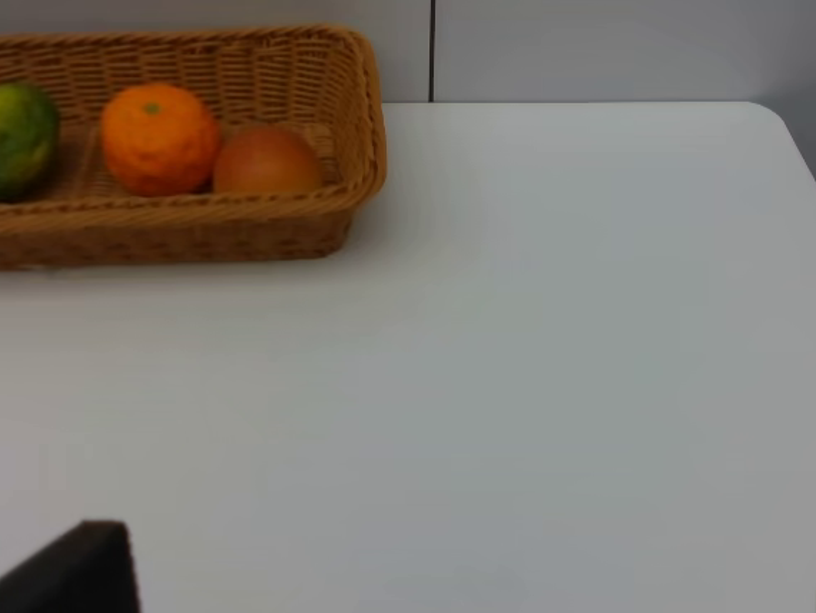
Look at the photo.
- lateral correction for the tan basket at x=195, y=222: left
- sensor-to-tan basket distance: 0.472 m
